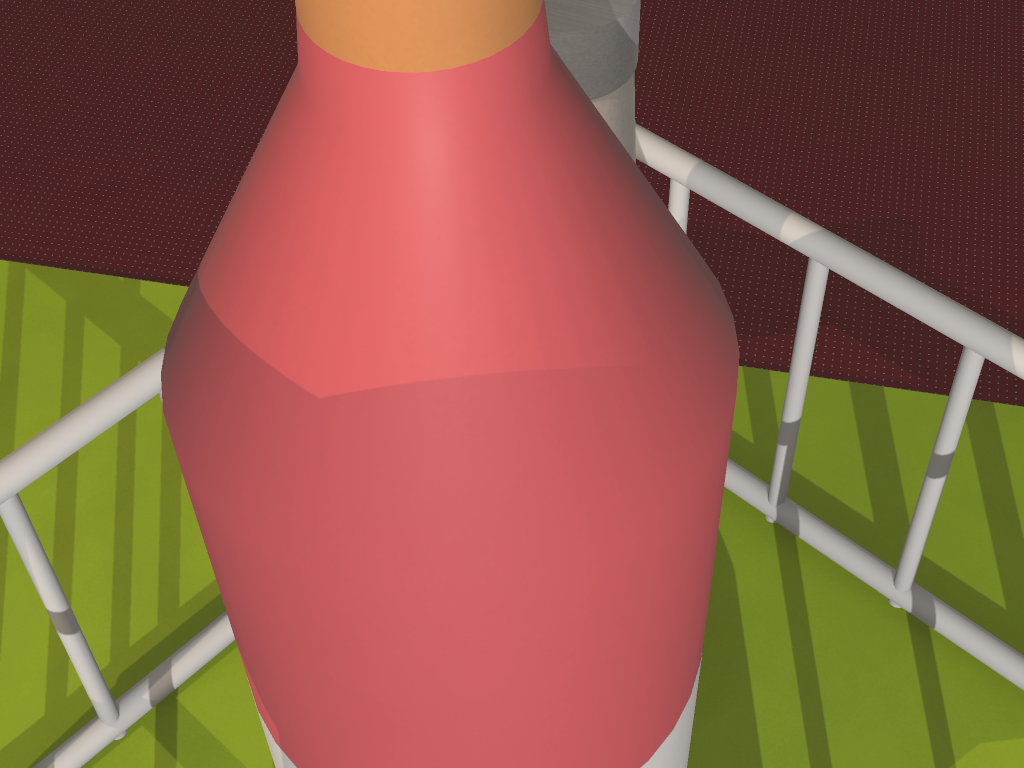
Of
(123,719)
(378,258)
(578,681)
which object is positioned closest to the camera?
(378,258)

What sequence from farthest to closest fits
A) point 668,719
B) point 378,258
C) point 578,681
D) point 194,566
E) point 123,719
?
1. point 194,566
2. point 123,719
3. point 668,719
4. point 578,681
5. point 378,258

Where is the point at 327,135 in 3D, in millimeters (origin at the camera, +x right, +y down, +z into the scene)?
(-22, -30, 181)

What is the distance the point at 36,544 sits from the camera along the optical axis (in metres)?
0.37

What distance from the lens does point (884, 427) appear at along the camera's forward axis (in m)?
0.51

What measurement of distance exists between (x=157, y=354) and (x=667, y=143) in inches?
6.03

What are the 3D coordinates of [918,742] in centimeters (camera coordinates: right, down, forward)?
(11.9, 10.5, 43.5)

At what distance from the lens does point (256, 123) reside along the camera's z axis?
170.0 cm

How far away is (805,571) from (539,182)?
316mm

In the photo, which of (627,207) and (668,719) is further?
(668,719)

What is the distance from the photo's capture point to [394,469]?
19.3 cm

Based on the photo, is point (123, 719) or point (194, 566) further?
point (194, 566)

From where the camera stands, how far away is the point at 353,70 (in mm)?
172

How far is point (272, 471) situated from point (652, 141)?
0.24m

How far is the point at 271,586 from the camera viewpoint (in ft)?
0.70

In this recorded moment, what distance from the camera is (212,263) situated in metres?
0.21

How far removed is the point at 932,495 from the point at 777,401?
107mm

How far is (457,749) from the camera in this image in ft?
0.77

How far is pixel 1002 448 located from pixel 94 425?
305 mm

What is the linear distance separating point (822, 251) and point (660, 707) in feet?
0.57

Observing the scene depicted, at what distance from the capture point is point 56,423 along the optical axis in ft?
1.17

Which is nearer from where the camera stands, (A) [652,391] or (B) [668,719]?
(A) [652,391]

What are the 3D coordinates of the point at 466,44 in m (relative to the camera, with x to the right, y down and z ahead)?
(-0.005, -0.039, 0.169)
